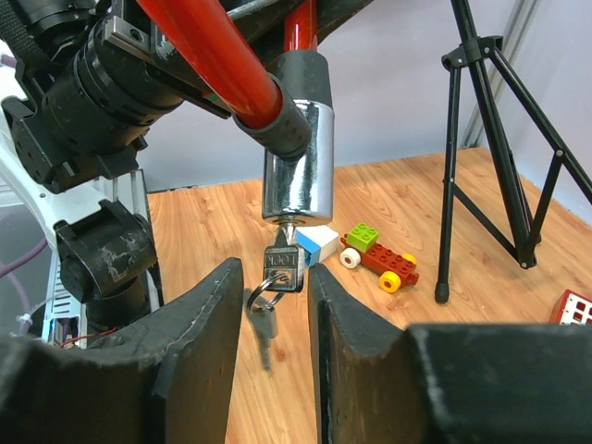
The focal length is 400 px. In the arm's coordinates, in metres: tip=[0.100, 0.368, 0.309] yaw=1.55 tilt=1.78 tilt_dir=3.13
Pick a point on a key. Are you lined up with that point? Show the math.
Key: at (281, 265)
Where the gripper would land if lowered vertically: (274, 267)
Gap right in the picture ≈ 0.002 m
Gap up in the picture ≈ -0.013 m
Picture right, in the arm's axes = (cos(yaw), sin(yaw)) = (cos(1.55), sin(1.55)) = (0.021, 1.000)
Picture up, in the arm's axes = (-sin(yaw), cos(yaw)) = (-1.000, 0.021)
Move = gap right * picture right + gap up * picture up = 0.002 * (0.021, 1.000) + (-0.013) * (-1.000, 0.021) = (0.013, 0.002) m
New position = tip + move = (0.100, 0.368) + (0.013, 0.002) = (0.113, 0.370) m
Length of the move = sqrt(0.013^2 + 0.002^2) = 0.013 m
Lined up (within 0.02 m)? 0.013 < 0.02, so yes
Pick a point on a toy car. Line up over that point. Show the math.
Toy car: at (378, 254)
Where the gripper would land if lowered vertically: (274, 267)
Gap right in the picture ≈ 0.142 m
Gap up in the picture ≈ 0.292 m
Picture right, in the arm's axes = (cos(yaw), sin(yaw)) = (cos(1.55), sin(1.55)) = (0.021, 1.000)
Picture up, in the arm's axes = (-sin(yaw), cos(yaw)) = (-1.000, 0.021)
Move = gap right * picture right + gap up * picture up = 0.142 * (0.021, 1.000) + 0.292 * (-1.000, 0.021) = (-0.289, 0.148) m
New position = tip + move = (0.100, 0.368) + (-0.289, 0.148) = (-0.189, 0.516) m
Length of the move = sqrt((-0.289)^2 + 0.148^2) = 0.325 m
Lined up already (within 0.02 m)? 0.325 >= 0.02, so no
